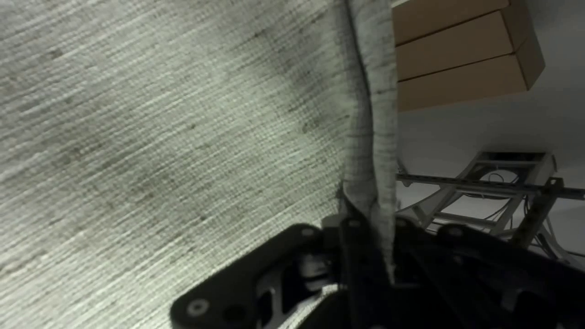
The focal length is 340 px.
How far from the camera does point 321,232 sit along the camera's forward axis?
5.01 inches

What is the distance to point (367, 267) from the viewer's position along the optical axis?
95 mm

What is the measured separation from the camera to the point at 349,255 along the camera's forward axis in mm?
100

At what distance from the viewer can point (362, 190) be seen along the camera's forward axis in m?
0.158

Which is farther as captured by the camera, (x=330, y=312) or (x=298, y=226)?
(x=298, y=226)

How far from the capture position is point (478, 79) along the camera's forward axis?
985mm

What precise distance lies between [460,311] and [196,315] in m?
0.063

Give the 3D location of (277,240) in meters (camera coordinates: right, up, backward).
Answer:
(-0.006, -0.026, -0.116)

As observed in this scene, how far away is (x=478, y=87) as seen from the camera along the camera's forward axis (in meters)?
1.005

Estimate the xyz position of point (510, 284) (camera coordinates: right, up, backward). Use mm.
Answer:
(67, -37, -104)

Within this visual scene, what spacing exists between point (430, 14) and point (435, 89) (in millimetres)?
246

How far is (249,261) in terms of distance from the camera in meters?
0.104

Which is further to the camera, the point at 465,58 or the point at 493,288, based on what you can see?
the point at 465,58

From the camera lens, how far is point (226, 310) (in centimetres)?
8.7

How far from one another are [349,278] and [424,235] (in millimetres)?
44

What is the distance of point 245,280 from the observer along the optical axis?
0.096 meters

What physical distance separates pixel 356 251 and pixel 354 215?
0.033 m

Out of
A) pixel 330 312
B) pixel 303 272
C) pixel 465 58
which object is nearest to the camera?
pixel 330 312

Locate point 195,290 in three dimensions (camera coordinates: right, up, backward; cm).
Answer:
(-2.7, -3.5, -9.2)

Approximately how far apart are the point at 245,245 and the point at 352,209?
0.080 m

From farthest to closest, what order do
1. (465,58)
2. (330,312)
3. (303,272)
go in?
(465,58)
(303,272)
(330,312)

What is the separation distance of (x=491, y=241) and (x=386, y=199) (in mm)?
39

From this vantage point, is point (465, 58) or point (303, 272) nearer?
point (303, 272)
